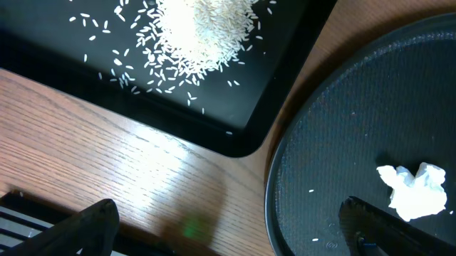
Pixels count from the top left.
Question: Give me the range from the camera to the tissue. Use mm. Just the number.
Answer: 248

Question: Would moving the gripper 200 millimeters in its pointing direction leave it still before the round tray at pixel (374, 120)? Answer yes or no.
Answer: No.

Question: Does the TCP fall short of the shallow black tray at pixel (45, 42) after 70 millimeters along its heading? Answer yes or no.
Answer: Yes.

Question: To aim straight at the shallow black tray at pixel (45, 42), how far up or down in the gripper's own frame should the gripper travel, in mm? Just the number. Use signs: + is up.
Answer: +52

Question: how far left-right is the round tray at pixel (374, 120) relative to the hand
Use mm. Just the number. Count left as positive.
Answer: -154

Question: gripper has to go right for the shallow black tray at pixel (45, 42)? Answer yes or no.
Answer: No.

Question: Relative to the gripper, how far over to the left or right is the tissue, in mm? Just the number. Positive means left.
Answer: -205

